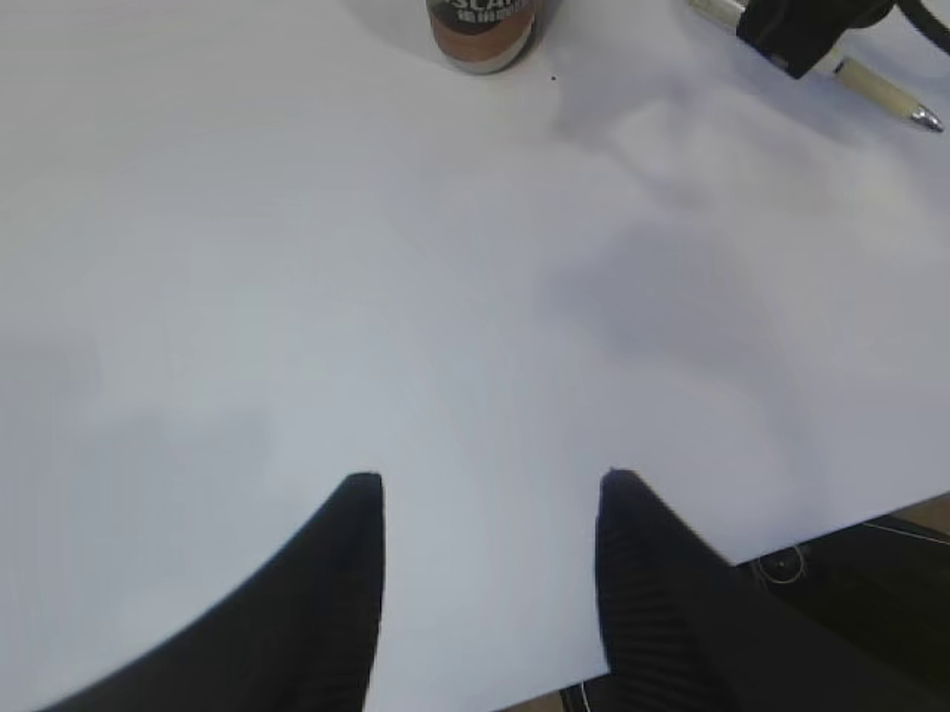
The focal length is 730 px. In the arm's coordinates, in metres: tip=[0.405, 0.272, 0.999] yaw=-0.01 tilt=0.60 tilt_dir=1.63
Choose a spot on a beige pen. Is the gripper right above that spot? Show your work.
Beige pen: at (836, 66)
Spot straight below the gripper: (505, 509)
Error right in the picture ~ 0.164 m
Error up in the picture ~ 0.218 m
Picture right, in the arm's axes = (cos(yaw), sin(yaw)) = (cos(-0.01), sin(-0.01)) = (1.000, -0.010)
Picture up, in the arm's axes = (-sin(yaw), cos(yaw)) = (0.010, 1.000)
Move = error right * picture right + error up * picture up = 0.164 * (1.000, -0.010) + 0.218 * (0.010, 1.000) = (0.166, 0.216) m
New position = tip + move = (0.405, 0.272) + (0.166, 0.216) = (0.571, 0.488) m
Distance to move = sqrt(0.166**2 + 0.216**2) = 0.272 m
Lined up (within 0.02 m)? 0.272 >= 0.02, so no
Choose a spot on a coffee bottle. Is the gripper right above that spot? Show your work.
Coffee bottle: at (483, 36)
Spot straight below the gripper: (505, 509)
Error right in the picture ~ -0.011 m
Error up in the picture ~ 0.219 m
Picture right, in the arm's axes = (cos(yaw), sin(yaw)) = (cos(-0.01), sin(-0.01)) = (1.000, -0.010)
Picture up, in the arm's axes = (-sin(yaw), cos(yaw)) = (0.010, 1.000)
Move = error right * picture right + error up * picture up = -0.011 * (1.000, -0.010) + 0.219 * (0.010, 1.000) = (-0.009, 0.219) m
New position = tip + move = (0.405, 0.272) + (-0.009, 0.219) = (0.396, 0.491) m
Distance to move = sqrt((-0.009)**2 + 0.219**2) = 0.219 m
Lined up (within 0.02 m)? 0.219 >= 0.02, so no
